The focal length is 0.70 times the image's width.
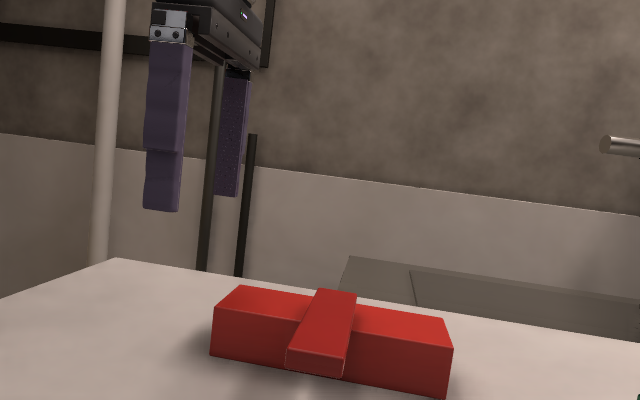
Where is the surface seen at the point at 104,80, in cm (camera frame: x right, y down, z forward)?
(-77.1, -42.8, 162.1)

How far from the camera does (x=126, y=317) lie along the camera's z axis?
446 millimetres

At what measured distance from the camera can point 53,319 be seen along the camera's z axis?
1.384 ft

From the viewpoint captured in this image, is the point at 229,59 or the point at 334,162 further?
the point at 334,162

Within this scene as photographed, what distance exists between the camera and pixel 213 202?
68.90 inches

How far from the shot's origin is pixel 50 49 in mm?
1817

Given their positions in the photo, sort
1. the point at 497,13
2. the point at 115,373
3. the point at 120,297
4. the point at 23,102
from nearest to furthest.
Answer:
the point at 115,373, the point at 120,297, the point at 497,13, the point at 23,102

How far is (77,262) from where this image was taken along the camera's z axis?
6.086 ft

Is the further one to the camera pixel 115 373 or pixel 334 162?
pixel 334 162

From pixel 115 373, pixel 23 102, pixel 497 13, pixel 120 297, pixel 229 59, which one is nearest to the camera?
pixel 115 373

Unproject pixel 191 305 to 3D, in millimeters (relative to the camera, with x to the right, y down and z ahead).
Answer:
(-142, 116, 499)

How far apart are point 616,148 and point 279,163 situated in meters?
1.086

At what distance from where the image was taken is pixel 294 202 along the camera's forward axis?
1.705 metres

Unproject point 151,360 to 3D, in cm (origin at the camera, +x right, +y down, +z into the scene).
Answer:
(-13.7, 13.1, 36.9)

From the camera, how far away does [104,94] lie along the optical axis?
1.627 m

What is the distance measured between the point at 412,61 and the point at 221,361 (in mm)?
1455

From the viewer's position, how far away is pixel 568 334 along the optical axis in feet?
1.829

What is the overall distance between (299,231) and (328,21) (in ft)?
2.560

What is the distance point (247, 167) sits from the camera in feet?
5.530

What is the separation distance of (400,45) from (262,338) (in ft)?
4.772

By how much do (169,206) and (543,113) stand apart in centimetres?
156.3

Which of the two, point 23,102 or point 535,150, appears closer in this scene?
point 535,150

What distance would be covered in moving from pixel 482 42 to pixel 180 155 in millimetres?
1517
